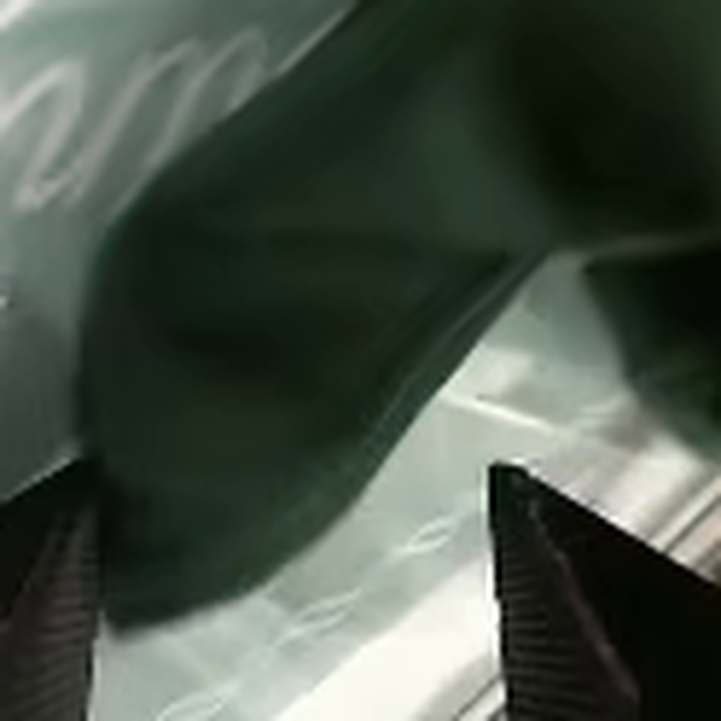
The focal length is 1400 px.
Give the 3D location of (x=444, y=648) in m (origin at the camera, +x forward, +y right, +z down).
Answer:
(0.310, 0.018, 0.063)

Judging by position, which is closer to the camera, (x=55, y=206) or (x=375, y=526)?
(x=55, y=206)

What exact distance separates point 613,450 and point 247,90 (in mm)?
199

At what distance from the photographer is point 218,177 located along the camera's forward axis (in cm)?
16.4

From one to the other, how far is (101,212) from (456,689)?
0.651 feet

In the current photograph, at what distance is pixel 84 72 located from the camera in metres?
0.150

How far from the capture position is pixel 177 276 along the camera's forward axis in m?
0.164

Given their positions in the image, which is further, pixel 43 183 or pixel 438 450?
pixel 438 450

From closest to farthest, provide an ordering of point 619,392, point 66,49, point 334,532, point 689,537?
point 66,49, point 334,532, point 619,392, point 689,537

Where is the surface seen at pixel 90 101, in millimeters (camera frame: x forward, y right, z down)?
(152, -30, -29)

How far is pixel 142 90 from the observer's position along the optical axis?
0.158 meters

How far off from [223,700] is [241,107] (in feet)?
0.356

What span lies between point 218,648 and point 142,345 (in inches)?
3.03

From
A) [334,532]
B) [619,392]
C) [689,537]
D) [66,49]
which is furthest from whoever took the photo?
[689,537]

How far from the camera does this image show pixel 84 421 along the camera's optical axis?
168 millimetres

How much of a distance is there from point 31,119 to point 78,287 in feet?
0.078

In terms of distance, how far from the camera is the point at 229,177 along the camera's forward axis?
16.4cm

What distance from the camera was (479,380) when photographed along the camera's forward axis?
0.871ft

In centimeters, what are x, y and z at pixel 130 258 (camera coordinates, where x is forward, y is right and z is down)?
(16.4, -2.7, -1.2)

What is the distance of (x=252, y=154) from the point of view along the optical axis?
16.5 centimetres

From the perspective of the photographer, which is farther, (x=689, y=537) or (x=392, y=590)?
(x=689, y=537)

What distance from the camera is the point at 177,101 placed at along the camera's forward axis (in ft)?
0.536
